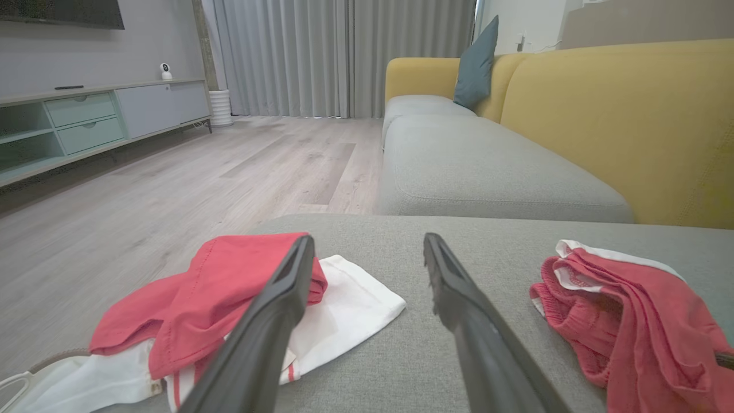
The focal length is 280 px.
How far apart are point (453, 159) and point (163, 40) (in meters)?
3.111

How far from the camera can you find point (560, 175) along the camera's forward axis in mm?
673

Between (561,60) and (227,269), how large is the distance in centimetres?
132.6

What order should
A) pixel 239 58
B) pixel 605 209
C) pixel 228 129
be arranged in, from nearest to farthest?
1. pixel 605 209
2. pixel 228 129
3. pixel 239 58

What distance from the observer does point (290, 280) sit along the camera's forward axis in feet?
0.265

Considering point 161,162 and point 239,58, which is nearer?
point 161,162

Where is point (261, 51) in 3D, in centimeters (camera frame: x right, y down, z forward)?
(-129.6, -206.4, 340.0)

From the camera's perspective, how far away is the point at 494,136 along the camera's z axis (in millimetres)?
1023

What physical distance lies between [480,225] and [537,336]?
21.9 centimetres

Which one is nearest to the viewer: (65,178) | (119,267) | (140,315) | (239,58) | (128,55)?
(140,315)

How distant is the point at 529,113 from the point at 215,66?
3352 millimetres

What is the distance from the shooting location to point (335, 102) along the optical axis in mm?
3611

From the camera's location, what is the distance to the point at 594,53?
863 millimetres

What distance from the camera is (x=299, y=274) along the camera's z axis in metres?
0.085

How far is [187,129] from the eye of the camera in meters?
2.922

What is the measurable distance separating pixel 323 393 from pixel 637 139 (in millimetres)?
876

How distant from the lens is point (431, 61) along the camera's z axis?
257.1cm

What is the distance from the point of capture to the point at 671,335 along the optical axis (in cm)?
16.3

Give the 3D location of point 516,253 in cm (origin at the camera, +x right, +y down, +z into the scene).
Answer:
(18.9, 4.4, 35.2)

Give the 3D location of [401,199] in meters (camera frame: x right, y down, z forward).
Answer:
(0.080, -0.044, 0.653)

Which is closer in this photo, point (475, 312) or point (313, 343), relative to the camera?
point (475, 312)

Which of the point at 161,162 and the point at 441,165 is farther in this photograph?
the point at 161,162

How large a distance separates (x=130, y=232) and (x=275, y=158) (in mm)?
1061
